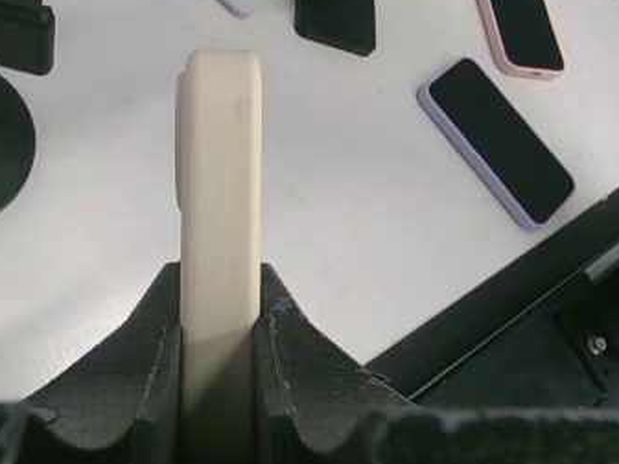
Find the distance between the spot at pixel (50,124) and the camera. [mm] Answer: about 438 mm
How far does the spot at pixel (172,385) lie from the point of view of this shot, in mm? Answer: about 88 mm
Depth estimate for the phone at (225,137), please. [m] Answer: about 0.112 m
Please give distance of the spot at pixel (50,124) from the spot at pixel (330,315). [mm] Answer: about 222 mm
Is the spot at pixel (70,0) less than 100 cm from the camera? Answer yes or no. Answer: yes
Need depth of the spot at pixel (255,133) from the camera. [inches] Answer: about 4.5 in
